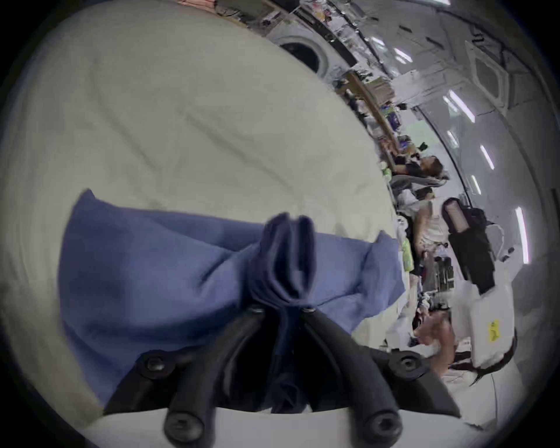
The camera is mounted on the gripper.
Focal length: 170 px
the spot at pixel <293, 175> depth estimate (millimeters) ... 190
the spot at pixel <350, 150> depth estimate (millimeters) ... 403
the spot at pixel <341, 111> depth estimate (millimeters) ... 563
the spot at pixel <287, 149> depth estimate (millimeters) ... 197
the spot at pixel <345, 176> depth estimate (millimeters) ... 312
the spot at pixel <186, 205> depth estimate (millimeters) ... 102
